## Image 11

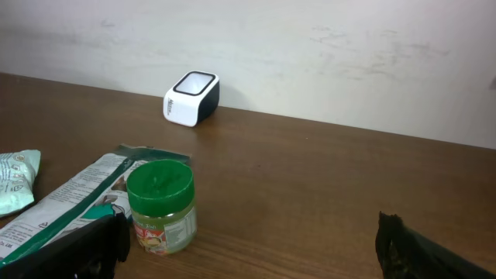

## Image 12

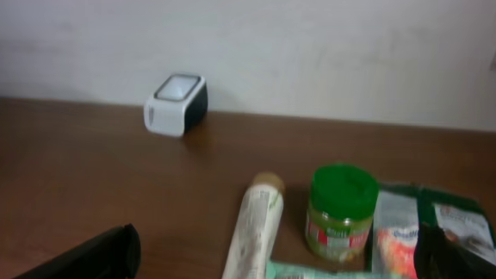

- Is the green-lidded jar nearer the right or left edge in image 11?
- left
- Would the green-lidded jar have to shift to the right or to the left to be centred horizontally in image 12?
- left
